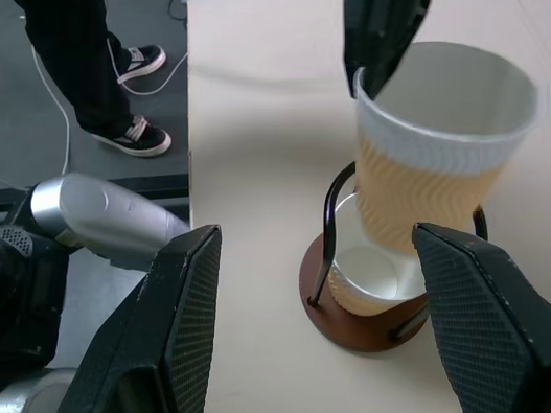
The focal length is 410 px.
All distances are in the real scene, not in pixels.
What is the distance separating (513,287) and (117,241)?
468 mm

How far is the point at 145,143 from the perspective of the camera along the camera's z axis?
120.4 cm

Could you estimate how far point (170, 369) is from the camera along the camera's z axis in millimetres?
61

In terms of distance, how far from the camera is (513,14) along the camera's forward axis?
47.8 centimetres

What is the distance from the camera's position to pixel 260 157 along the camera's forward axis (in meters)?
0.385

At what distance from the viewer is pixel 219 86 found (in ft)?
1.406

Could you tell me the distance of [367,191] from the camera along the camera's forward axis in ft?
0.620

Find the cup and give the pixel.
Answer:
(368, 273)

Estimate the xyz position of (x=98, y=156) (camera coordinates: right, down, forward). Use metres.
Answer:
(-0.531, -0.151, 1.237)

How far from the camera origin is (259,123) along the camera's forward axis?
403 millimetres

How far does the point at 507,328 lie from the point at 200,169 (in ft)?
1.106

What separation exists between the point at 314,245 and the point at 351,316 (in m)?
0.065

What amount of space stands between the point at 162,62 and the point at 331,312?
50.41 inches

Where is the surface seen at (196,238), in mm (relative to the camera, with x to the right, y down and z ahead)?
(-17, 7, 89)

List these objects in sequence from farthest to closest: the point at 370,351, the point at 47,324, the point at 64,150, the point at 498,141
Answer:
the point at 64,150 > the point at 47,324 > the point at 370,351 > the point at 498,141

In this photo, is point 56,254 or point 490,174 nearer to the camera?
point 490,174

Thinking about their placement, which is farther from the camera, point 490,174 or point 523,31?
point 523,31

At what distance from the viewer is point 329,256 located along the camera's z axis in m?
0.223
